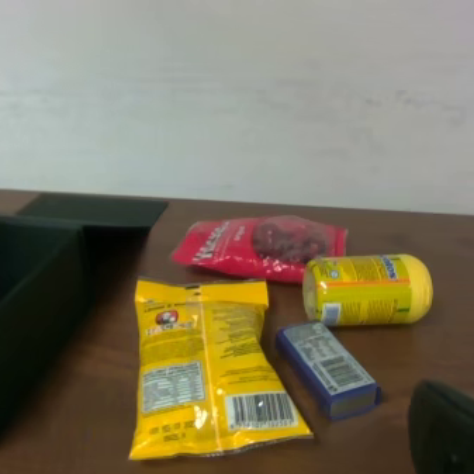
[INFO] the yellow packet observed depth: 285 mm
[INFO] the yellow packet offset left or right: 21 mm to the right
